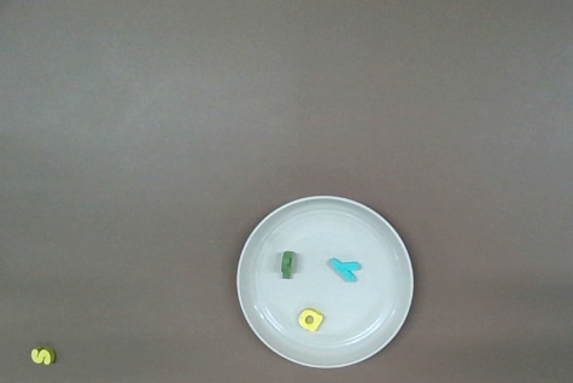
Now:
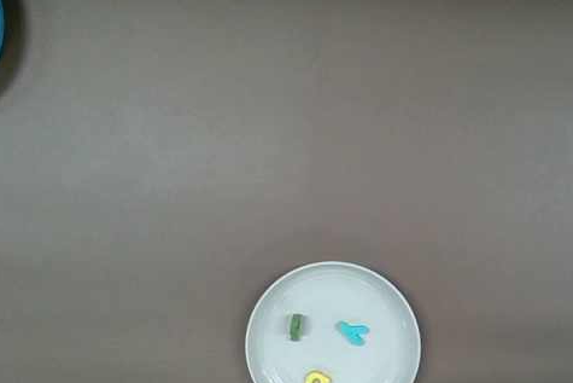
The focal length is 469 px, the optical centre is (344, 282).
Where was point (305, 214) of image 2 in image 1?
[294, 147]
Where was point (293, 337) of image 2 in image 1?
[285, 275]
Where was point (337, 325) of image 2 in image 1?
[329, 262]
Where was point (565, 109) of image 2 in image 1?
[565, 29]
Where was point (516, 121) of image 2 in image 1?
[513, 43]
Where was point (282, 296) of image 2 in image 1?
[273, 233]
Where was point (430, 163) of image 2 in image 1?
[422, 91]
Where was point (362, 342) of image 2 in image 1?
[355, 279]
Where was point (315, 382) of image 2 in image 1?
[308, 319]
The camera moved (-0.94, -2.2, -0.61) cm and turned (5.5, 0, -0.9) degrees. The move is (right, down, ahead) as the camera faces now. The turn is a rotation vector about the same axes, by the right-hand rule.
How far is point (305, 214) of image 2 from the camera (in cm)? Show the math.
In image 1: (294, 147)
Lens distortion: small
Corrected for the turn = (294, 147) rotated by (-5.5, 0, 0.9) degrees = (297, 194)
Parallax in y = 194 - 214 = -20 px
Pixels from centre = 194 - 282 = -88 px
Depth = (focal length × move down - pixels from centre × move ahead) / parallax = (469 × (-2.2) - (-88) × (-0.61)) / (-20) = (-1031.8 - 53.68) / (-20) = -1085.48 / (-20) = 54.3 cm
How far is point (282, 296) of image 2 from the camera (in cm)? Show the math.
In image 1: (273, 233)
Lens distortion: small
Corrected for the turn = (273, 233) rotated by (-5.5, 0, 0.9) degrees = (274, 277)
Parallax in y = 277 - 296 = -19 px
Pixels from centre = 277 - 282 = -5 px
Depth = (focal length × move down - pixels from centre × move ahead) / parallax = (469 × (-2.2) - (-5) × (-0.61)) / (-19) = (-1031.8 - 3.05) / (-19) = -1034.85 / (-19) = 54.5 cm
